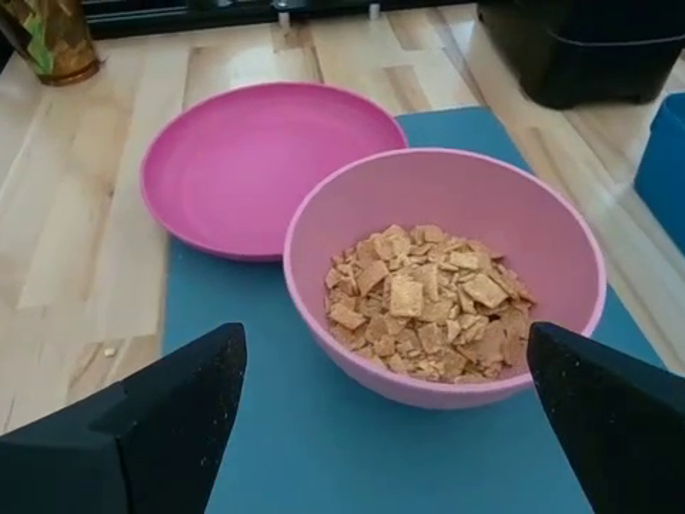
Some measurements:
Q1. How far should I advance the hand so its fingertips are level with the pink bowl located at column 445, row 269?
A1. 5.6in

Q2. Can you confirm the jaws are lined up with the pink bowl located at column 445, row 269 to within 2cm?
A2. No

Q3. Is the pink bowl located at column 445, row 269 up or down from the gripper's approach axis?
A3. Down

